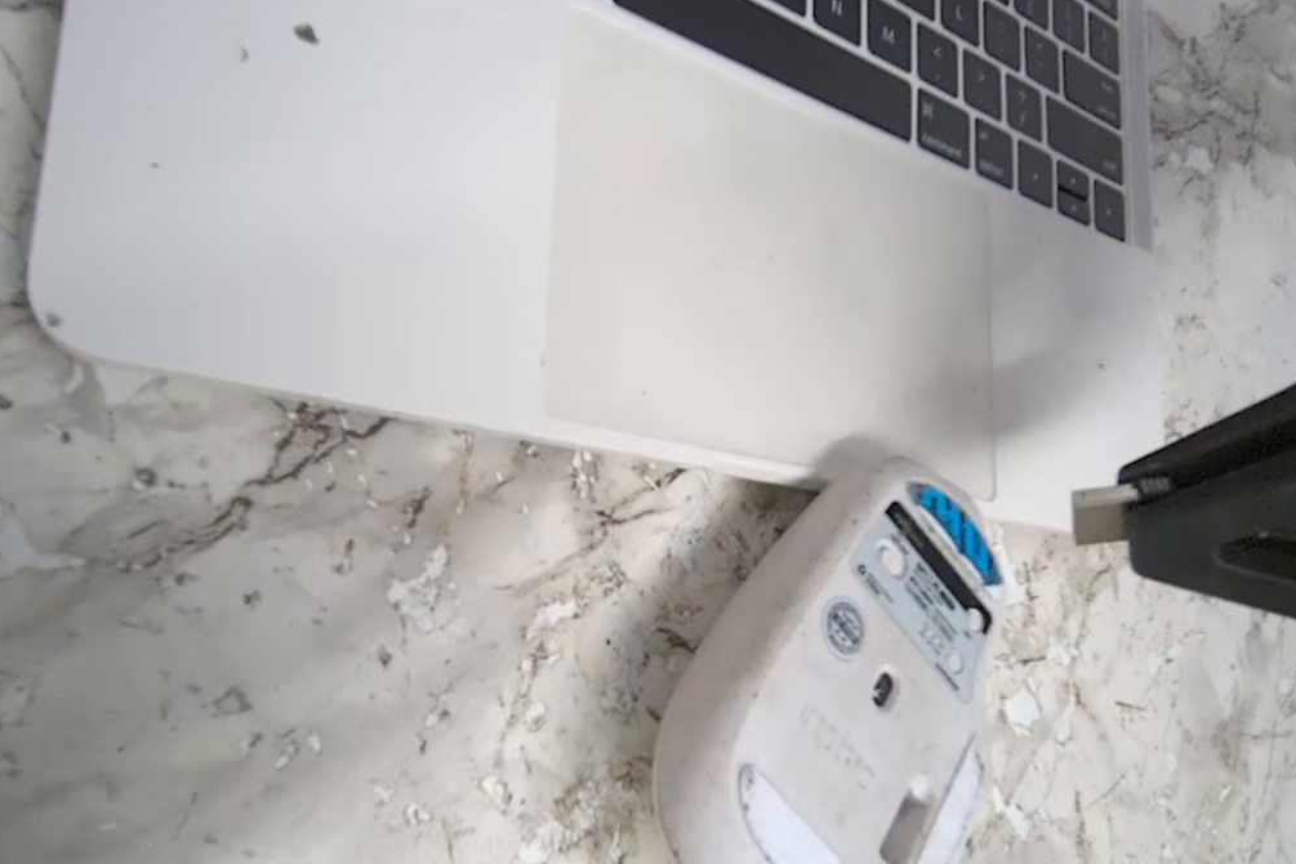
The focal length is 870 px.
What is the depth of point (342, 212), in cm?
15.9
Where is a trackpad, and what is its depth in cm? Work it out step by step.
Location: (771, 263)
Edges: (746, 454), (807, 113)
Size in pixels = √((807 − 746)² + (454 − 113)²) = 346 px
Physical size ≈ 8.6 cm
Distance = focal length × physical size / size in pixels = 870 × 8.6 / 346 = 21.6 cm
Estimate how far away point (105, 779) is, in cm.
13.8
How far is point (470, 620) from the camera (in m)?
0.170
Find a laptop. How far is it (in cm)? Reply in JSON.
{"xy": [600, 70], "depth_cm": 19.1}
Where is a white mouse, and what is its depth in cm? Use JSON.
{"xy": [823, 720], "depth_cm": 16.7}
